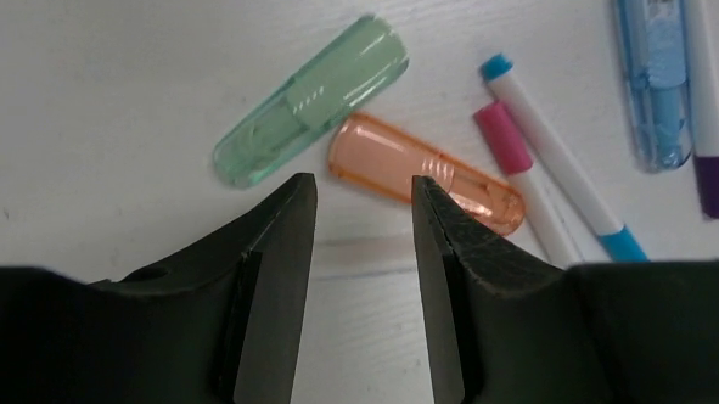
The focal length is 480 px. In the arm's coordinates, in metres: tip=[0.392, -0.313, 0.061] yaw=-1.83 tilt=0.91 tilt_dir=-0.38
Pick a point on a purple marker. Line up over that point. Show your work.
Purple marker: at (702, 83)
Going straight down, the gripper lands at: (351, 175)
Error right in the picture ≈ 0.160 m
Error up in the picture ≈ 0.038 m
Picture right, in the arm's axes = (cos(yaw), sin(yaw)) = (cos(-1.83), sin(-1.83)) = (-0.256, -0.967)
Picture up, in the arm's axes = (-sin(yaw), cos(yaw)) = (0.967, -0.256)
Move = error right · picture right + error up · picture up = 0.160 · (-0.256, -0.967) + 0.038 · (0.967, -0.256) = (-0.004, -0.164) m
Target = tip + move = (0.392, -0.313) + (-0.004, -0.164) = (0.388, -0.477) m
Distance to move = √((-0.004)² + (-0.164)²) = 0.164 m
Lined up before the move (within 0.02 m)? 0.164 ≥ 0.02, so no
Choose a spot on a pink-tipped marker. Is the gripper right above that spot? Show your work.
Pink-tipped marker: at (518, 160)
Going straight down, the gripper lands at: (351, 175)
Error right in the picture ≈ 0.071 m
Error up in the picture ≈ 0.004 m
Picture right, in the arm's axes = (cos(yaw), sin(yaw)) = (cos(-1.83), sin(-1.83)) = (-0.256, -0.967)
Picture up, in the arm's axes = (-sin(yaw), cos(yaw)) = (0.967, -0.256)
Move = error right · picture right + error up · picture up = 0.071 · (-0.256, -0.967) + 0.004 · (0.967, -0.256) = (-0.014, -0.070) m
Target = tip + move = (0.392, -0.313) + (-0.014, -0.070) = (0.378, -0.383) m
Distance to move = √((-0.014)² + (-0.070)²) = 0.071 m
Lined up (within 0.02 m)? 0.071 ≥ 0.02, so no
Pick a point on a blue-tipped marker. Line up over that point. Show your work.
Blue-tipped marker: at (557, 160)
Going straight down, the gripper lands at: (351, 175)
Error right in the picture ≈ 0.091 m
Error up in the picture ≈ 0.004 m
Picture right, in the arm's axes = (cos(yaw), sin(yaw)) = (cos(-1.83), sin(-1.83)) = (-0.256, -0.967)
Picture up, in the arm's axes = (-sin(yaw), cos(yaw)) = (0.967, -0.256)
Move = error right · picture right + error up · picture up = 0.091 · (-0.256, -0.967) + 0.004 · (0.967, -0.256) = (-0.019, -0.089) m
Target = tip + move = (0.392, -0.313) + (-0.019, -0.089) = (0.373, -0.402) m
Distance to move = √((-0.019)² + (-0.089)²) = 0.091 m
Lined up before the move (within 0.02 m)? 0.091 ≥ 0.02, so no
